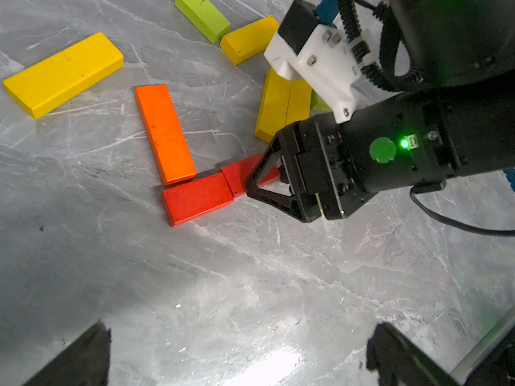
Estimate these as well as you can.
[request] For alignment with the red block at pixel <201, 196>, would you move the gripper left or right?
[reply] left
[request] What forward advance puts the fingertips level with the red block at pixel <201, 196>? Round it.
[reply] 15 cm
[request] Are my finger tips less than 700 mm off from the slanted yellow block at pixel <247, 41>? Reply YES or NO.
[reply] YES
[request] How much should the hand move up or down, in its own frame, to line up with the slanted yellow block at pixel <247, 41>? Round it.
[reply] up by 8 cm
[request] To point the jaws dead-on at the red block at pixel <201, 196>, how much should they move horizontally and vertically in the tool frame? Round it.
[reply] left by 4 cm, down by 3 cm
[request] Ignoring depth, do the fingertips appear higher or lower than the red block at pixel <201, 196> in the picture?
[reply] lower
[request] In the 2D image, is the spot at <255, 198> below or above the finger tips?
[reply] above
